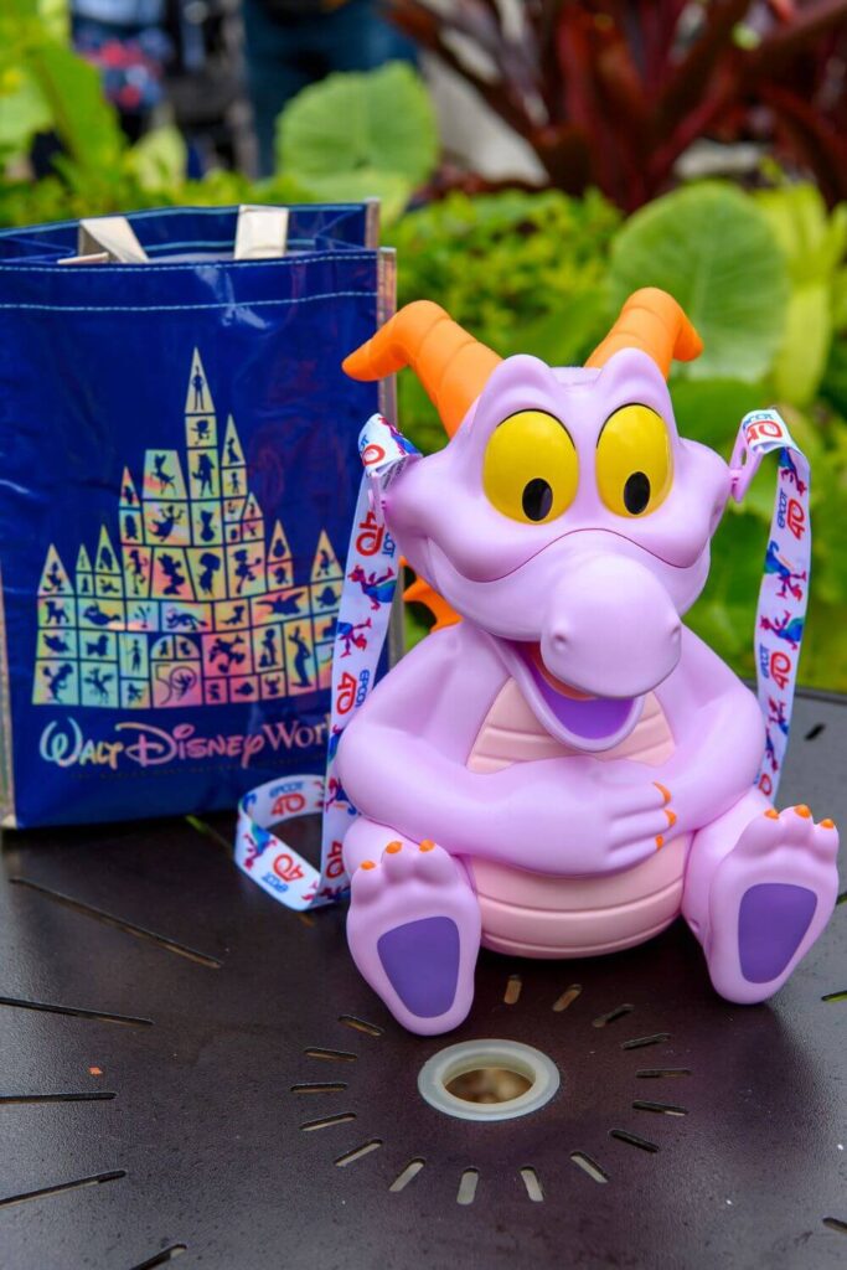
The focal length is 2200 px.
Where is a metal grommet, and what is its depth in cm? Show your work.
Location: (487, 1061)
Edge pixels: (418, 1080), (559, 1077)
Span in pixels = sqrt((559 - 418)**2 + (1080 - 1077)**2) = 141 px
Physical span ~ 4.8 cm
Depth = focal length * physical span / span in pixels = 2200 * 4.8 / 141 = 74.9 cm
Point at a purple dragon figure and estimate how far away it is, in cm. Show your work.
Location: (562, 691)
Edge pixels: (536, 361), (582, 955)
Span in pixels = sqrt((582 - 536)**2 + (955 - 361)**2) = 596 px
Physical span ~ 20.4 cm
Depth = focal length * physical span / span in pixels = 2200 * 20.4 / 596 = 75.3 cm
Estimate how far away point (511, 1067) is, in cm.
76.1
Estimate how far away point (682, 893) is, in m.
0.786
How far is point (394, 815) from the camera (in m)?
0.761
